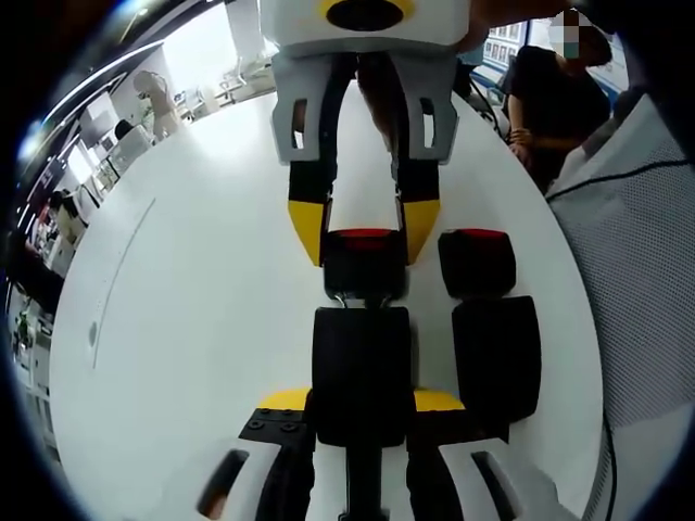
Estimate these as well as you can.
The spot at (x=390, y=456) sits 10.7 centimeters from the camera.
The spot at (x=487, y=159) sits 23.7 centimeters from the camera.
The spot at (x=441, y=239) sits 15.1 centimeters from the camera.
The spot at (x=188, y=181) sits 26.0 centimeters from the camera.
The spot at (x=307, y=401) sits 9.0 centimeters from the camera.
